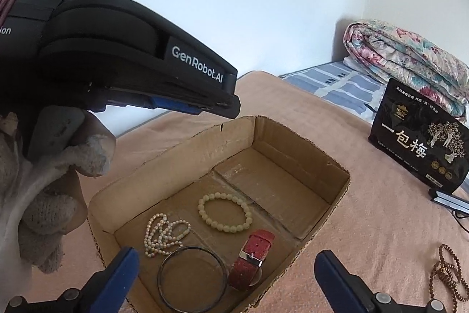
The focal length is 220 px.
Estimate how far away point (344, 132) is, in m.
0.41
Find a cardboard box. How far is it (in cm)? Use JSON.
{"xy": [292, 185], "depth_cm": 29.8}
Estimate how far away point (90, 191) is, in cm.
28.8
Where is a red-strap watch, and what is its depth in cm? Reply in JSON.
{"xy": [254, 252], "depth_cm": 17.5}
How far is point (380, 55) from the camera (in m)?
0.71
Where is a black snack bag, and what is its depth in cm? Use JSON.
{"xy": [413, 130], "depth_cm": 30.6}
